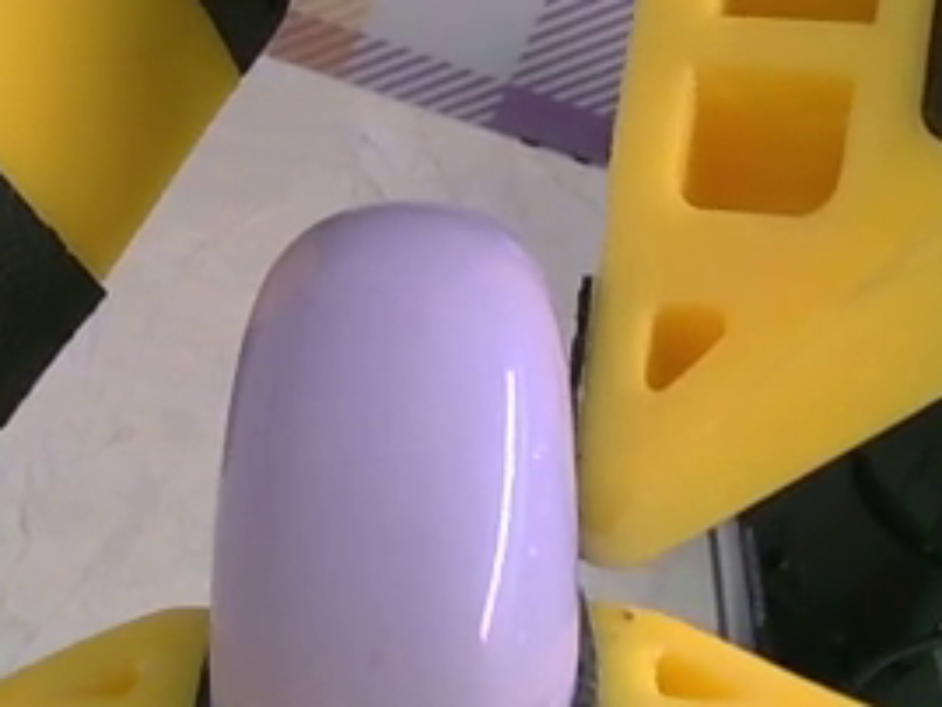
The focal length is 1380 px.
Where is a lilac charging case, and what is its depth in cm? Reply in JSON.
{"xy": [383, 596], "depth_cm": 6.6}
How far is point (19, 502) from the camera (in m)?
0.441
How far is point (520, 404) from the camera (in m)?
0.072
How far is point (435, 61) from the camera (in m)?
0.766
